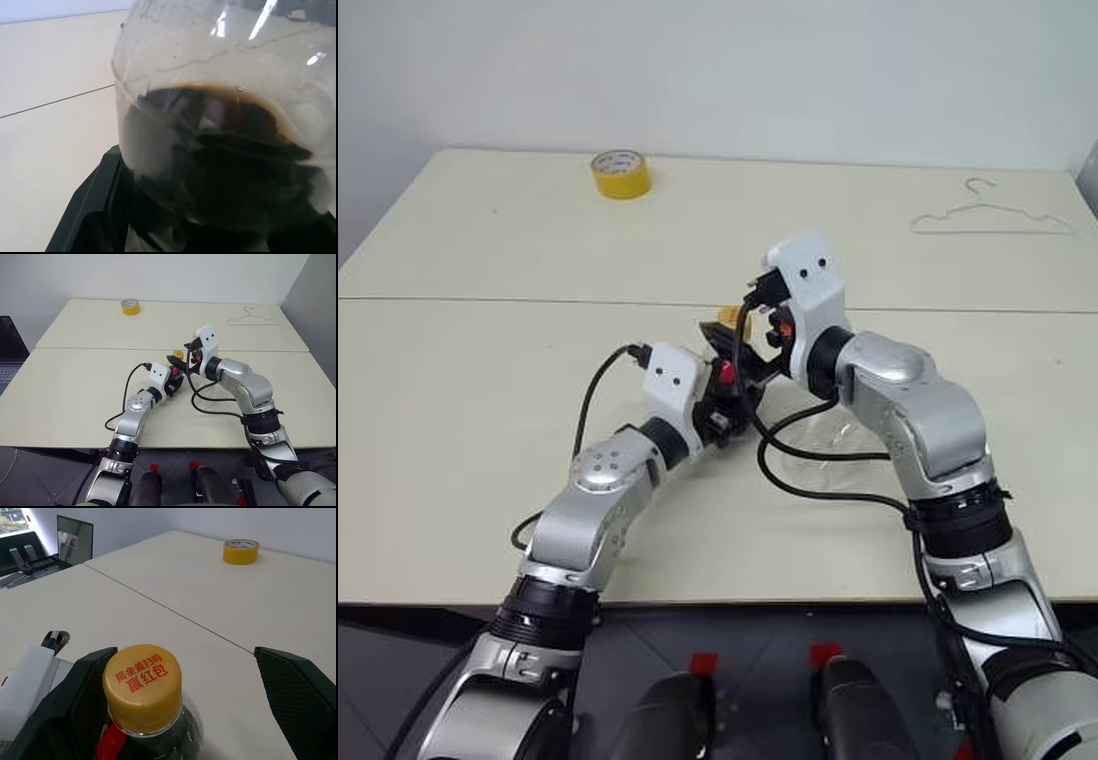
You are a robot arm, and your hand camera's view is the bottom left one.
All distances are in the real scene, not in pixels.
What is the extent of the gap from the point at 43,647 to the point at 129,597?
0.34 meters

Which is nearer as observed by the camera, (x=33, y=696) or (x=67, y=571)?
(x=33, y=696)

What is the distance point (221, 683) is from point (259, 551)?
1.494 feet

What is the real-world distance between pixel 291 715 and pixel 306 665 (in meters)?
0.02

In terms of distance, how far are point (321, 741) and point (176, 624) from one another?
11.29 inches

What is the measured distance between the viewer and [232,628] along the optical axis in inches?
12.66

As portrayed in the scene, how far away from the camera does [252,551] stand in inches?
19.07

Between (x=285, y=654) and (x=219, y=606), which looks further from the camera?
(x=219, y=606)

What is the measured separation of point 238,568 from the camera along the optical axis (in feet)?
1.60

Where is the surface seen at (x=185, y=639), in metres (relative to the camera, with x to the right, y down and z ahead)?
(0.031, 0.008, 0.312)

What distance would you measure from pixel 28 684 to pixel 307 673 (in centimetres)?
10.7

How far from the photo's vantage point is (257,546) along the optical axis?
48.7 centimetres

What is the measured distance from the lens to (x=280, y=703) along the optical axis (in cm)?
8.0

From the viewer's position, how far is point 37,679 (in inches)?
3.45

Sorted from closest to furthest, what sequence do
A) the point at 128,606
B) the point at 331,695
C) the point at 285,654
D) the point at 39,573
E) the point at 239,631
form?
the point at 331,695
the point at 285,654
the point at 239,631
the point at 128,606
the point at 39,573

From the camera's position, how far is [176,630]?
1.086 ft

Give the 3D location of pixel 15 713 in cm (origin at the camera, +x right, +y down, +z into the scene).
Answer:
(-5.7, 3.1, 7.8)

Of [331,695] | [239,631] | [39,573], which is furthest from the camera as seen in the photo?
[39,573]

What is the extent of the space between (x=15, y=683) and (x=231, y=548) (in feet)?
1.69

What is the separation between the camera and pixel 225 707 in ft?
0.72

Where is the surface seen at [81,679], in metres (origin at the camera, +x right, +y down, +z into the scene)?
(-0.028, 0.015, 0.068)

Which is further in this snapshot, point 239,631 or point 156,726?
point 239,631

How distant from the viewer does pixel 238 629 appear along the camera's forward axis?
0.32 m
